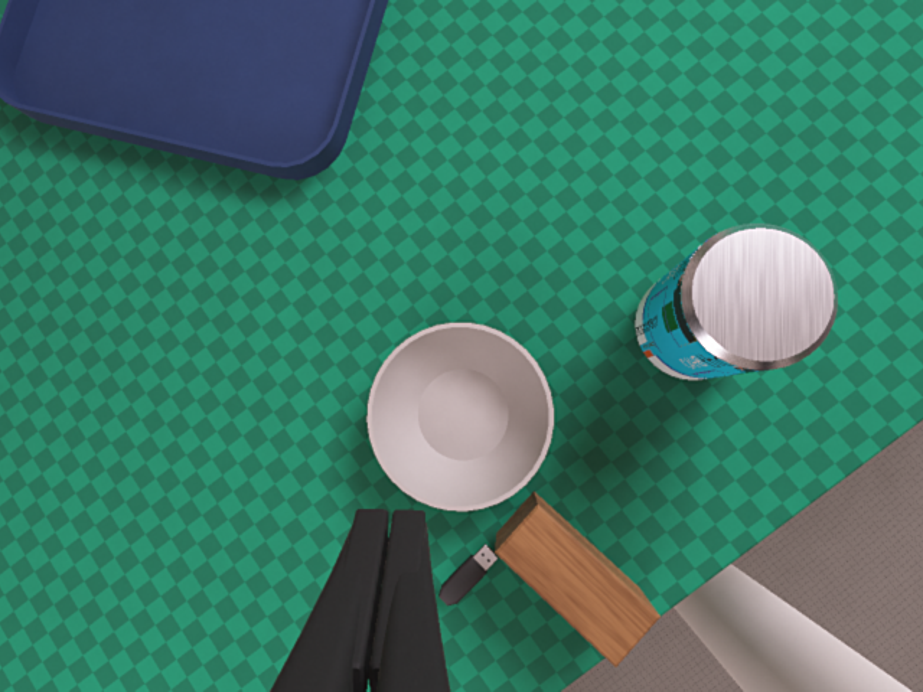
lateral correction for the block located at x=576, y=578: right
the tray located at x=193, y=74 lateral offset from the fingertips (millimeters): left: 187
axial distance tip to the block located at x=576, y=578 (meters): 0.154
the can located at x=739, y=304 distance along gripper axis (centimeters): 16.1
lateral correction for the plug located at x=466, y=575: right
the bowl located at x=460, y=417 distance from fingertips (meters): 0.265
